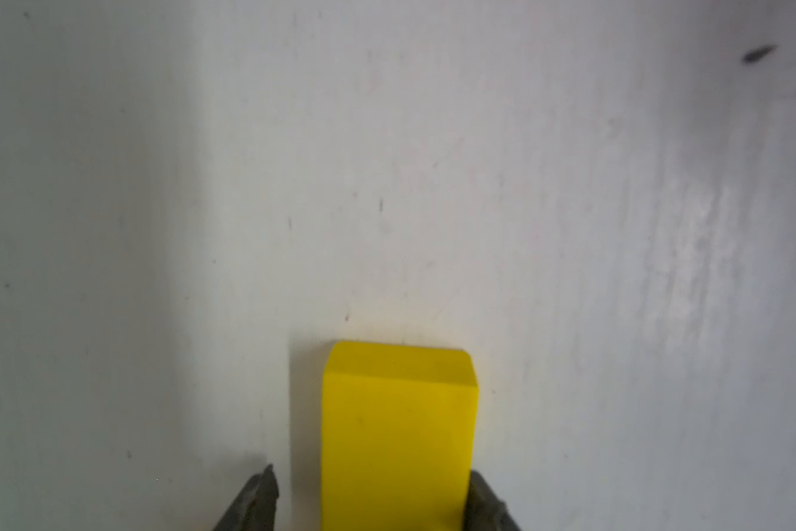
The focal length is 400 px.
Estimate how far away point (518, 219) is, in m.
0.077
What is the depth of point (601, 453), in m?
0.088
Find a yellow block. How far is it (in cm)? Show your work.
Location: (397, 395)
Edge pixels: (321, 483), (467, 486)
Span in the image = sqrt((467 - 321)^2 + (486 - 483)^2) = 146 px
Actual span: about 3.0 cm
Depth = focal length * actual span / span in the image = 400 * 3.0 / 146 = 8.2 cm
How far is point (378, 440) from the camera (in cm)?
7.8
